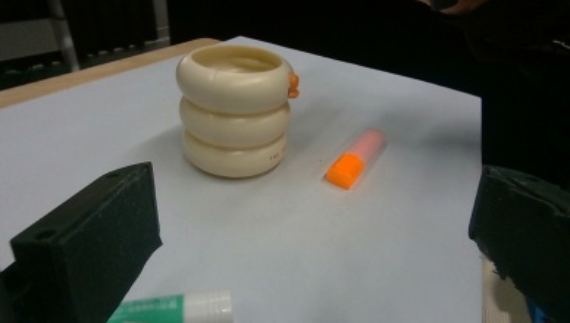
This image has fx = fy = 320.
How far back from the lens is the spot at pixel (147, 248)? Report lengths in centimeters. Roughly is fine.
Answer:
8
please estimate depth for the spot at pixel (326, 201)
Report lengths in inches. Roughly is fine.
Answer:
11
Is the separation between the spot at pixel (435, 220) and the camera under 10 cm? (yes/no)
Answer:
No.
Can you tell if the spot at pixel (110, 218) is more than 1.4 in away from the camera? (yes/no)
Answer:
Yes.
